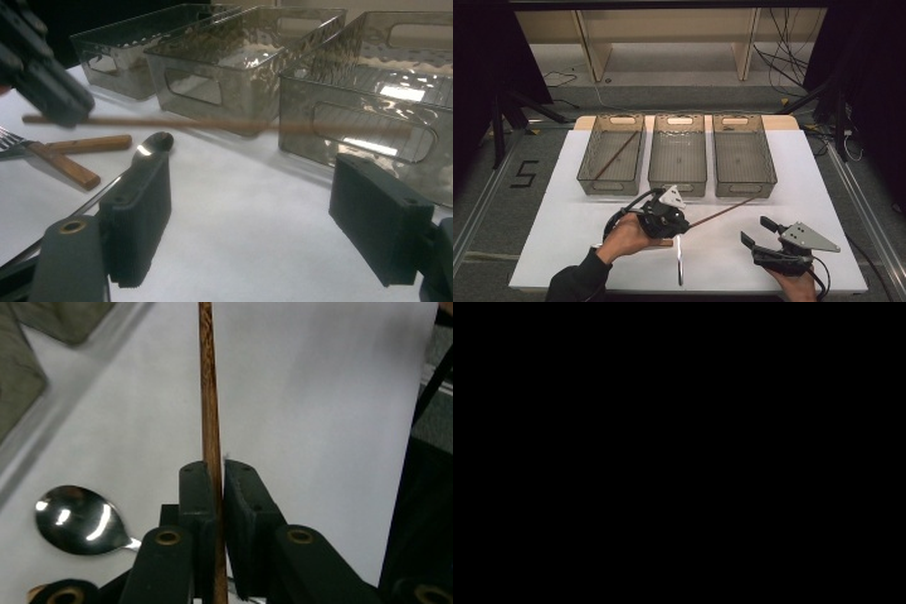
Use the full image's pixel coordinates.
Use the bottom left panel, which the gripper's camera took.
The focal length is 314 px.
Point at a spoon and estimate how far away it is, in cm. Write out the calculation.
Position in the image: (80, 517)
Edges: (35, 520), (121, 520)
Apparent span = 121 - 35 = 86 px
True span ≈ 4.6 cm
Depth = focal length * true span / apparent span = 314 * 4.6 / 86 = 16.8 cm
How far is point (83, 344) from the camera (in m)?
0.228
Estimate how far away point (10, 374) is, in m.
0.172
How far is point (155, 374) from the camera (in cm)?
22.4
